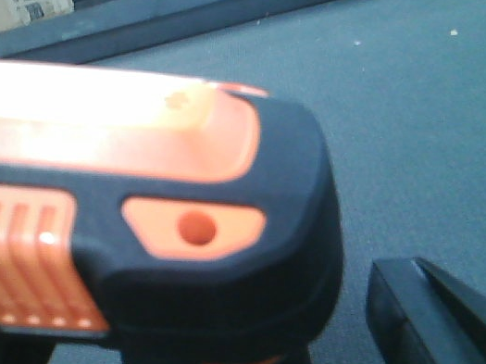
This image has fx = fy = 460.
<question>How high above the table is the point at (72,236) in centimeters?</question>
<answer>16.4</answer>
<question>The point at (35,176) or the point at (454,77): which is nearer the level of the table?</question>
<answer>point at (454,77)</answer>
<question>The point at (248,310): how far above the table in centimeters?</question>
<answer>14.9</answer>
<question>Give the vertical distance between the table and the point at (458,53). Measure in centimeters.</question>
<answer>0.0</answer>
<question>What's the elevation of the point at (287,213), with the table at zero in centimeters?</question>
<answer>15.9</answer>
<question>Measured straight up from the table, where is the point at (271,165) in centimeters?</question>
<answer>16.3</answer>
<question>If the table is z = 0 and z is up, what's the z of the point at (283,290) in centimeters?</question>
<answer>15.0</answer>
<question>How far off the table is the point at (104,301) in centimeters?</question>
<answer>15.4</answer>
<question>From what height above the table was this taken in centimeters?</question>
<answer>20.0</answer>
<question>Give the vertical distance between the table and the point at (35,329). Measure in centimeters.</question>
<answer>14.7</answer>
